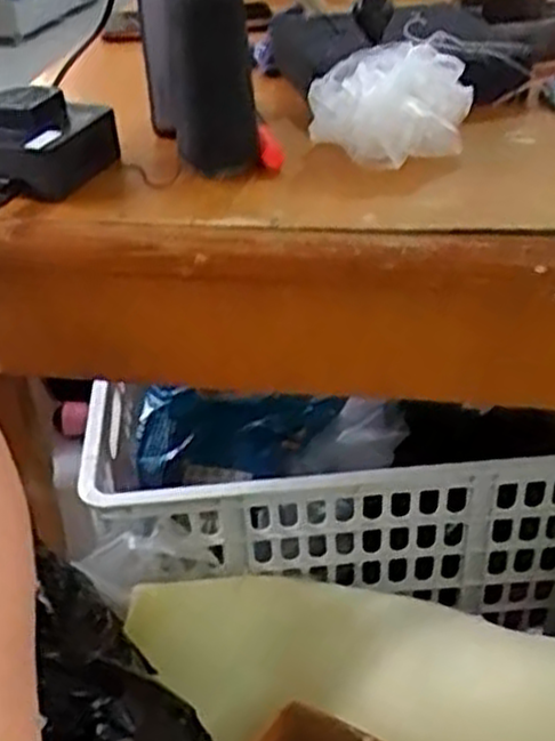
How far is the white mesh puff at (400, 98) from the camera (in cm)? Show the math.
Edges: (307, 99), (473, 99)
Real size ≈ 10.2 cm
Size in pixels = 473 - 307 = 166 px
Focal length ≈ 890 px
Depth = focal length × real size / size in pixels = 890 × 10.2 / 166 = 54.7 cm
